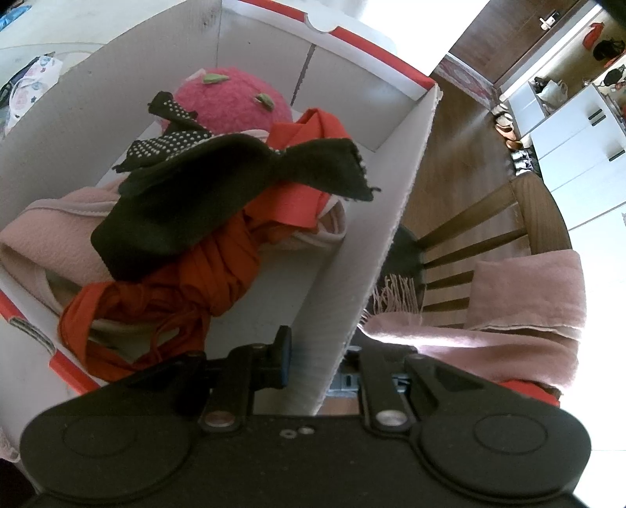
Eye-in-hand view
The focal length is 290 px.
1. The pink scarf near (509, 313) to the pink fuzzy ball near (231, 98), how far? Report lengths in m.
0.446 meters
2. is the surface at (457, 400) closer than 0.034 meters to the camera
nope
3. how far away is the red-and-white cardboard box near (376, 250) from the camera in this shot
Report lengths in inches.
5.0 inches
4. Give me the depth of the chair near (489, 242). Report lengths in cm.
49.1 centimeters
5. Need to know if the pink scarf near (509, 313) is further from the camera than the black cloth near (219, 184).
yep
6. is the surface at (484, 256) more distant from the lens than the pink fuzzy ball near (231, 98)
yep
